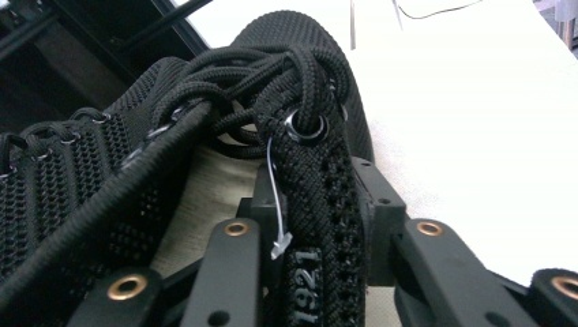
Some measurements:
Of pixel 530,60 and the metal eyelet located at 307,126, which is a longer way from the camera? Pixel 530,60.
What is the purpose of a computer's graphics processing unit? A graphics processing unit performs many calculations in parallel, chiefly to render images and video.
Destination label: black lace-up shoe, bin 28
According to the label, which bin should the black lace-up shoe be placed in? The black lace-up shoe should be placed in bin 28.
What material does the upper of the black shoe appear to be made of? The upper appears to be made of a woven or mesh fabric.
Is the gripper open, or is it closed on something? Closed on part of a shoe.
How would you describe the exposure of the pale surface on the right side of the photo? The pale surface is very bright and looks overexposed.
